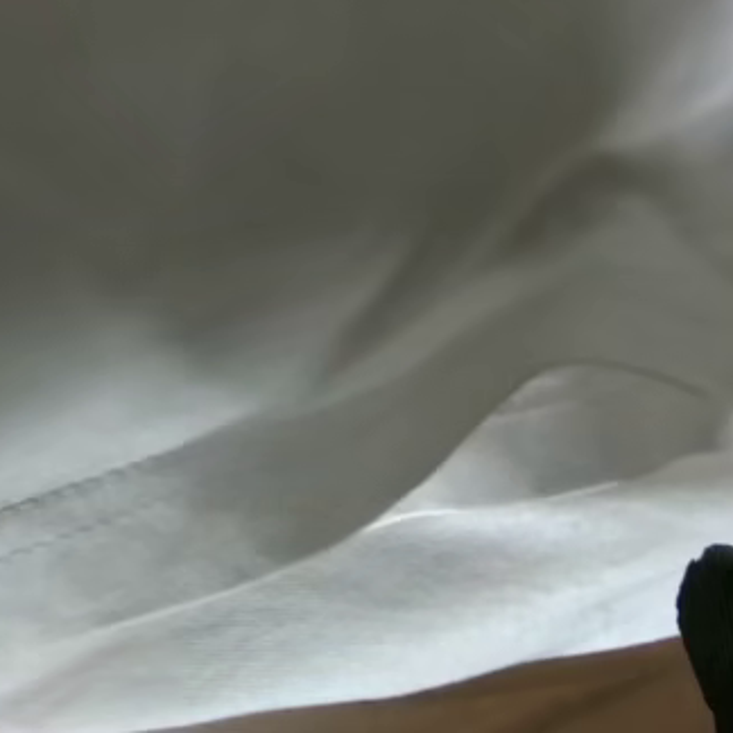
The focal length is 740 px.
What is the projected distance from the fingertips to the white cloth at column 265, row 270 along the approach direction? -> 26 mm
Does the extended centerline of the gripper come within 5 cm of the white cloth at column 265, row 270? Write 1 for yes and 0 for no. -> 1
